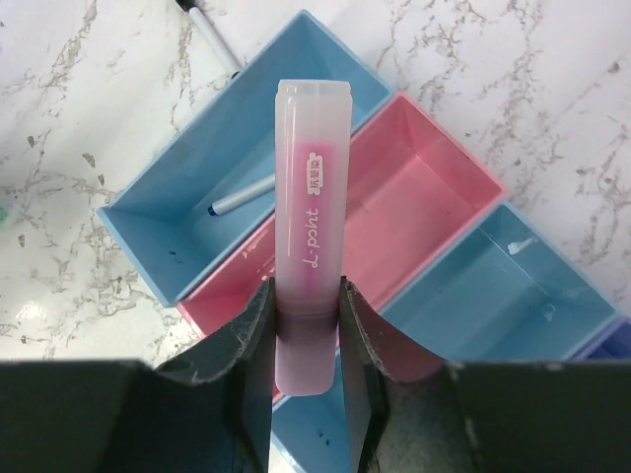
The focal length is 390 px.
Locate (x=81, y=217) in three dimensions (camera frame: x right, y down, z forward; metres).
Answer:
(-0.190, -0.017, 0.314)

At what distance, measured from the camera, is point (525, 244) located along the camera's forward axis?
0.205m

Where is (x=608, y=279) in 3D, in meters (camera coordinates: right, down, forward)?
(0.184, 0.026, 0.238)

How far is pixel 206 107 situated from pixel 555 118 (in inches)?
8.72

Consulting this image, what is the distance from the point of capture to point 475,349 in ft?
0.807

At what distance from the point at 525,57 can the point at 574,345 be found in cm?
18.9

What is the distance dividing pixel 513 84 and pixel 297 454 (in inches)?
10.37

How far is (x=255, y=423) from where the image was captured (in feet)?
0.264

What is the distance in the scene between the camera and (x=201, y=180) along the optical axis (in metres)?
0.268

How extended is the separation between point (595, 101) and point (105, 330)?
38.7 centimetres

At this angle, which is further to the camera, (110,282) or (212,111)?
(110,282)

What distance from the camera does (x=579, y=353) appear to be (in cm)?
17.4

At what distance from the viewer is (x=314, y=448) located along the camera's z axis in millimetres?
211

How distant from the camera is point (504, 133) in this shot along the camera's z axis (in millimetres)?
255

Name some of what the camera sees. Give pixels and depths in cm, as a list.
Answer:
- pink bar (312, 246): 12.6 cm
- blue-tipped marker (242, 197): 27.5 cm
- pink bin (414, 212): 25.8 cm
- thin pen (209, 34): 29.4 cm

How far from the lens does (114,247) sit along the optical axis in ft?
1.003

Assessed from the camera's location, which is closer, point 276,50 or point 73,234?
point 276,50

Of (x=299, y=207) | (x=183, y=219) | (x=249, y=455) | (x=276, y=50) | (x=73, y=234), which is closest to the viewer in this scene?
(x=249, y=455)
